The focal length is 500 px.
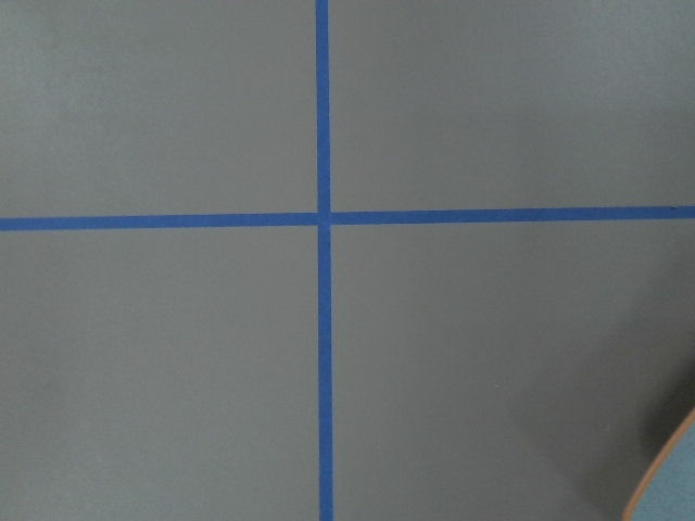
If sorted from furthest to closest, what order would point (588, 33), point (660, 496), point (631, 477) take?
1. point (588, 33)
2. point (631, 477)
3. point (660, 496)

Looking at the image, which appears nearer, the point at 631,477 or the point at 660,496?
the point at 660,496

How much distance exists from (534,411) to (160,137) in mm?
352

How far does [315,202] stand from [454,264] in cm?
11.6

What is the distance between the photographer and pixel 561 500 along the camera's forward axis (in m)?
0.367

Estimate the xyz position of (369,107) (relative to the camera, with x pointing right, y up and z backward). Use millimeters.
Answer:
(17, 121, -393)

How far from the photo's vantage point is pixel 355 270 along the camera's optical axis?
0.382 metres

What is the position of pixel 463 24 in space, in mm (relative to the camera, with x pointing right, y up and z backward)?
(91, 189, -398)

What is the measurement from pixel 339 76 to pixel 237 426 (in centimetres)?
27.9

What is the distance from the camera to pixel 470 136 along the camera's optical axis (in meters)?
0.391

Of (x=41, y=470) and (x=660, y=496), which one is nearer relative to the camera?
(x=660, y=496)

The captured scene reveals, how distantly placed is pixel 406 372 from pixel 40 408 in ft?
0.901

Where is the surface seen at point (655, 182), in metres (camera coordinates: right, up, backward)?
(0.237, 0.061, -0.387)

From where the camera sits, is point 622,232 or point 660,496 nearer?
point 660,496

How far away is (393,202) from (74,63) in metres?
0.275

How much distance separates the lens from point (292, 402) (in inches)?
14.77

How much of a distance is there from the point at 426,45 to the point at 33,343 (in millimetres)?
379

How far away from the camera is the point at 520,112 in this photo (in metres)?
0.392

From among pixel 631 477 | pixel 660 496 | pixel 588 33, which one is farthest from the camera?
pixel 588 33

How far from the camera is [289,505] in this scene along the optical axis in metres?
0.369

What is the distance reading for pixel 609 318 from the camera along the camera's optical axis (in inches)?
14.88

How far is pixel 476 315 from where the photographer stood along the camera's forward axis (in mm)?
379

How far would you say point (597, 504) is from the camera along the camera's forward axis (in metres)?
0.367
